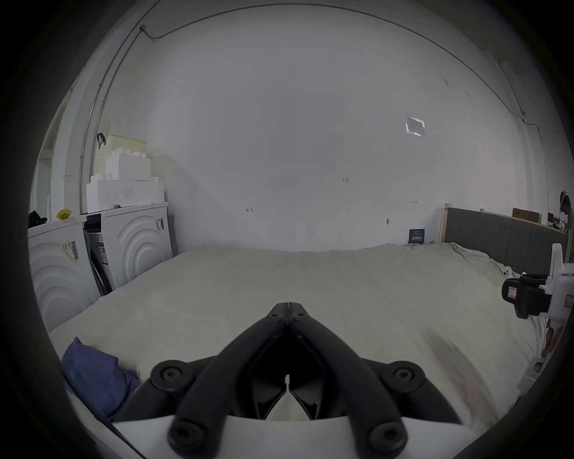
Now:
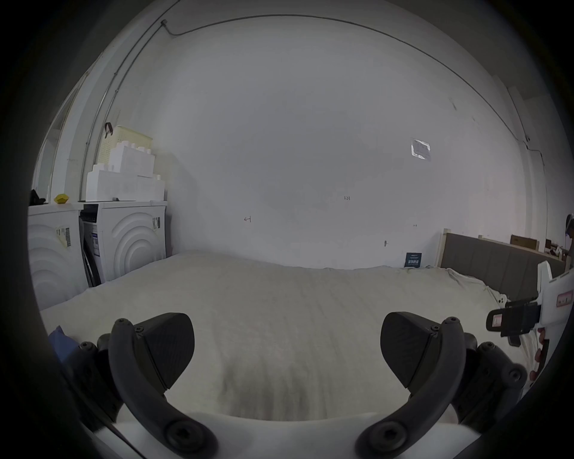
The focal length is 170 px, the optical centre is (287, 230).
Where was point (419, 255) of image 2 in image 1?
[422, 231]
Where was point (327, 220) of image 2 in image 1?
[328, 203]
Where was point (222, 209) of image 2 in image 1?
[223, 202]
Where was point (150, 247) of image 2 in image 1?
[156, 248]
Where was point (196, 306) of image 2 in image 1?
[208, 298]
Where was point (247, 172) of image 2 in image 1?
[244, 163]
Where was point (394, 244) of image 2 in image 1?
[396, 222]
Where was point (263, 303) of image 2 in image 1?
[273, 289]
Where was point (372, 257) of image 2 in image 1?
[375, 236]
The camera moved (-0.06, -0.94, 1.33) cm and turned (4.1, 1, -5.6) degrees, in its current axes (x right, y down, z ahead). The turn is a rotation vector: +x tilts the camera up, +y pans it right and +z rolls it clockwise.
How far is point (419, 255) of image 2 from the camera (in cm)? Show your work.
Same point in image 1: (422, 231)
Lens distortion: too large to triangulate
Depth ≈ 110.2 cm
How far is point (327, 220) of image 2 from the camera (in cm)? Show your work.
Same point in image 1: (328, 203)
Lens distortion: small
With the camera's turn undone = (328, 203) rotated by (-4.1, -1, 5.6) degrees = (326, 219)
Disparity in x = 326 − 327 = -1 px, too small to triangulate
Depth ≈ 108.4 cm
